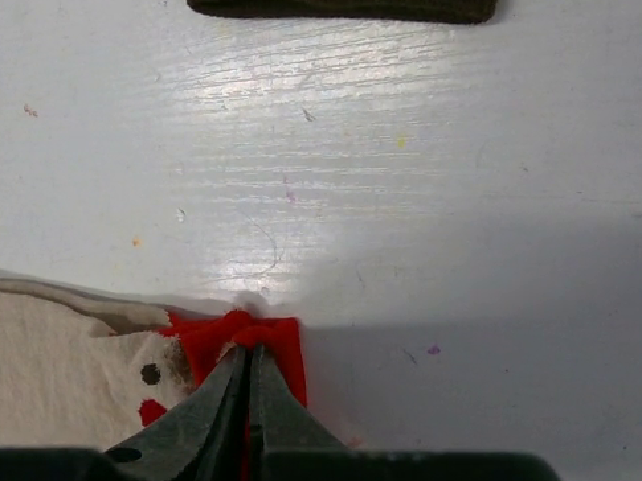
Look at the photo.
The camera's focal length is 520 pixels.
Operator: Is the gripper's left side, from the camera's view, the side facing the dark brown knit cuff?
(A) yes
(B) no
Robot: (B) no
Operator: A rope from the camera is just long enough to reach the beige sock at (29, 362). Would it reach the dark brown knit cuff too?
(A) yes
(B) no
Robot: (A) yes
Operator: Assuming the lens faces south, is the beige sock at (29, 362) west or east of the dark brown knit cuff?
(A) east
(B) west
Robot: (A) east
Operator: To set a sponge in the same half of the image as the beige sock at (29, 362), should the robot put it in the right or left half?
(A) left
(B) right
Robot: (A) left
